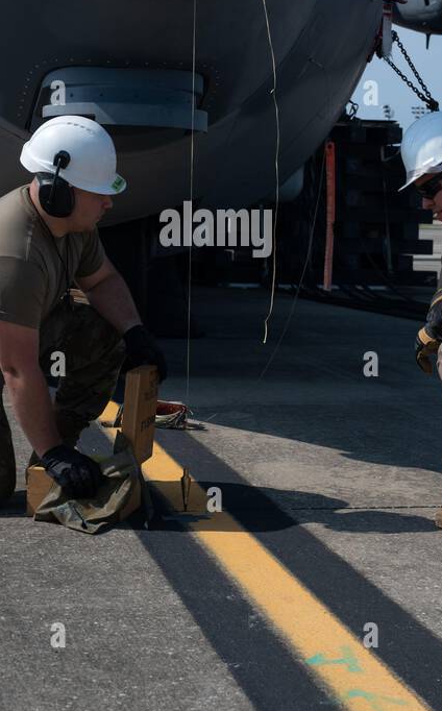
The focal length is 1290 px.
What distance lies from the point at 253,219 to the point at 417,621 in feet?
15.3

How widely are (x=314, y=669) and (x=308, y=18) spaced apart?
3.55 metres

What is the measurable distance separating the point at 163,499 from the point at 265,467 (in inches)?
28.9

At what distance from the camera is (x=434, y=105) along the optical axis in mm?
12780

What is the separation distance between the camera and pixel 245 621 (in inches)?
138

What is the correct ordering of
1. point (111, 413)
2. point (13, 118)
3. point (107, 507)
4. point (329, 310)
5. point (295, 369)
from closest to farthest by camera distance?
point (107, 507)
point (13, 118)
point (111, 413)
point (295, 369)
point (329, 310)

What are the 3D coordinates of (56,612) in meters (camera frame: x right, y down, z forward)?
(-0.45, 0.70, 3.54)

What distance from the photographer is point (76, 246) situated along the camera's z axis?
188 inches

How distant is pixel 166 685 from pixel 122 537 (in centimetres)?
130

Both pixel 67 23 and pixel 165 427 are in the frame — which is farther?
pixel 165 427

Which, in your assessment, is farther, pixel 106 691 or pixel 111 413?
pixel 111 413

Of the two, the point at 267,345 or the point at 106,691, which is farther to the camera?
the point at 267,345

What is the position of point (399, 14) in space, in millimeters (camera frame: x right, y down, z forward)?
(1763, -3364, 12507)

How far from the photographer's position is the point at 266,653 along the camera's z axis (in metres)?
3.27

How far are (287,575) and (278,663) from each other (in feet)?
2.29

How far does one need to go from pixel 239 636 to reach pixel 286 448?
238 cm

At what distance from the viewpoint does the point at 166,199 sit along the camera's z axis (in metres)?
6.34

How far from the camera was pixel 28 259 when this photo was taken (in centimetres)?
442

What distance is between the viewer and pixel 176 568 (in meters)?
3.96

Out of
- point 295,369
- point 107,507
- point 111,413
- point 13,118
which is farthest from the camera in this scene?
point 295,369

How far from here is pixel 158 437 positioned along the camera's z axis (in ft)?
19.4

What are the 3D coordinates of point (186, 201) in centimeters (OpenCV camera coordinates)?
(-18, -77, 641)

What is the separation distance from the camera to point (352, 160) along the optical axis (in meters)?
12.6
